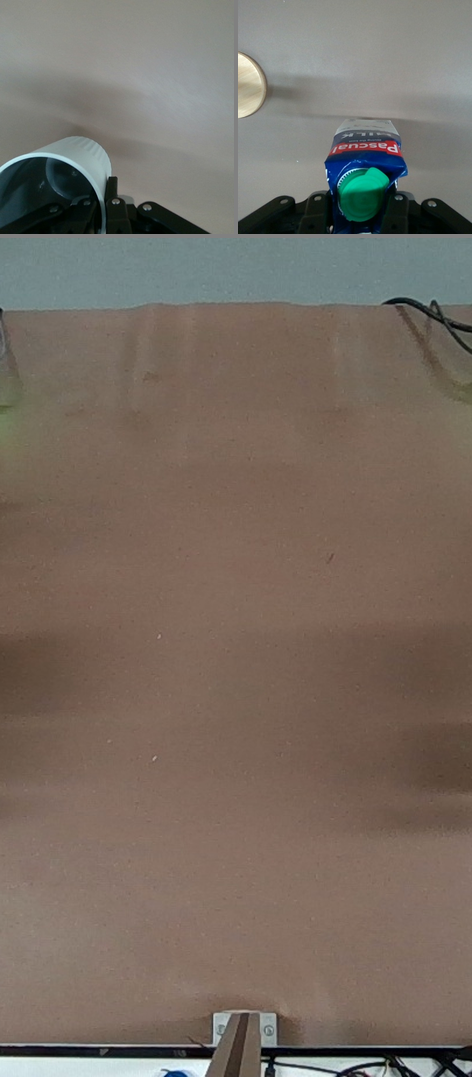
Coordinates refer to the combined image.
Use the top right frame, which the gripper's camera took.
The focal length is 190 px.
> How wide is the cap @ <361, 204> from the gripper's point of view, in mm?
Roughly 29 mm.
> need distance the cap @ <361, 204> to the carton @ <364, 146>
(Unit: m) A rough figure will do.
Roughly 0.05 m.
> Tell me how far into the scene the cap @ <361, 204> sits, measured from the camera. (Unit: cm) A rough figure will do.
Roughly 12 cm.
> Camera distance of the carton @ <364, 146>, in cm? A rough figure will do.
Roughly 15 cm.
